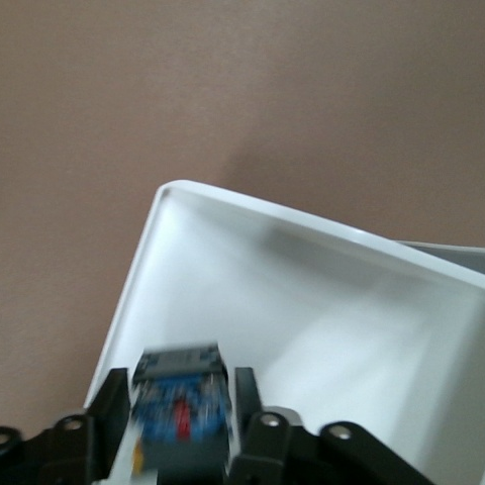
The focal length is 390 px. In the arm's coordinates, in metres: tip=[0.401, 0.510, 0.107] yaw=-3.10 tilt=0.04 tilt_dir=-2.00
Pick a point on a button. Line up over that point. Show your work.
Button: pixel (180, 403)
Where the gripper would land: (180, 386)
Offset right in the picture ≈ 0.000 m
Offset up in the picture ≈ 0.006 m, ignoring height (the point only appears below the landing spot because of the viewpoint)
Picture right, in the arm's axes = (cos(yaw), sin(yaw)) = (cos(-3.10), sin(-3.10)) = (-0.999, -0.042)
Picture up, in the arm's axes = (-sin(yaw), cos(yaw)) = (0.042, -0.999)
Move = offset right * picture right + offset up * picture up = 0.000 * (-0.999, -0.042) + 0.006 * (0.042, -0.999) = (0.000, -0.006) m
New position = tip + move = (0.401, 0.510) + (0.000, -0.006) = (0.401, 0.504) m
Distance to move = sqrt(0.000^2 + (-0.006)^2) = 0.006 m
Already lined up (within 0.02 m)? 0.006 < 0.02, so yes
